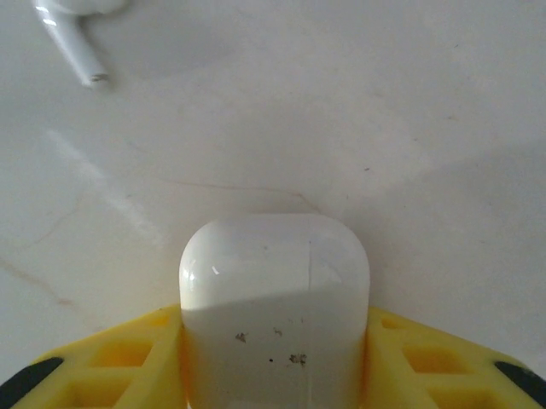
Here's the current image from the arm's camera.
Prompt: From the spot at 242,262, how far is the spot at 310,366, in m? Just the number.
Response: 0.027

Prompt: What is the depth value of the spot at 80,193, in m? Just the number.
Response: 0.095

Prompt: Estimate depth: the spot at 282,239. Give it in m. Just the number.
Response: 0.075

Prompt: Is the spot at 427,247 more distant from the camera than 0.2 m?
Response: No.

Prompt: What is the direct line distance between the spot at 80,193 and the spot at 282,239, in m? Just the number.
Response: 0.062

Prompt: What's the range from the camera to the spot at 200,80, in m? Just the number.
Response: 0.090

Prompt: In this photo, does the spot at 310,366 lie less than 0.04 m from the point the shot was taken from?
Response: No.

